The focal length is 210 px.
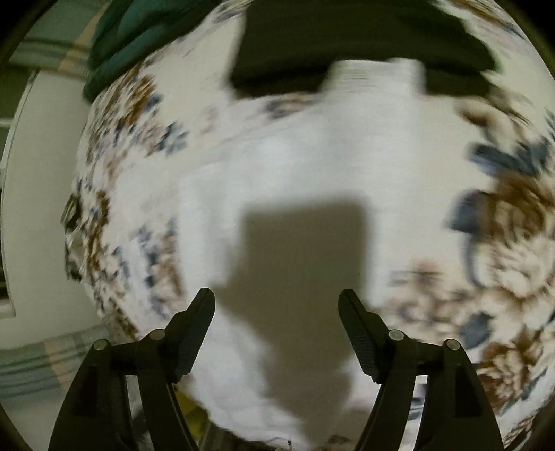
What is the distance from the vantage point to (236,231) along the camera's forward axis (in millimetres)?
183

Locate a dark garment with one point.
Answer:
(347, 35)

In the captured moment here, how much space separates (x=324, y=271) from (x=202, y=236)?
120 millimetres

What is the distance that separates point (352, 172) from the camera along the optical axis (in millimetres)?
139

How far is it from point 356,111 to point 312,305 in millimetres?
153

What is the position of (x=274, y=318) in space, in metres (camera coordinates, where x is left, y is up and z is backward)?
(0.002, -0.072, -0.175)

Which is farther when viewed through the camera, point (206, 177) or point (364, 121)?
point (206, 177)

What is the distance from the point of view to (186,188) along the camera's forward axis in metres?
0.21

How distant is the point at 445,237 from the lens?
0.11m

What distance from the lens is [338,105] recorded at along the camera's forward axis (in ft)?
0.45

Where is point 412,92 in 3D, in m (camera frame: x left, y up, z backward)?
(-0.104, 0.109, -0.110)

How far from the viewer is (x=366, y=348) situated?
0.227 ft

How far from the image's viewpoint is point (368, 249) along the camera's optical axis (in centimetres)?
13.9

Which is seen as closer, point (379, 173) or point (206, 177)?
point (379, 173)

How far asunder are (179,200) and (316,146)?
15.5 centimetres

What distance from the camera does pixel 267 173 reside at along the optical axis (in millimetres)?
167

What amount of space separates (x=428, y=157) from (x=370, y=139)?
45mm
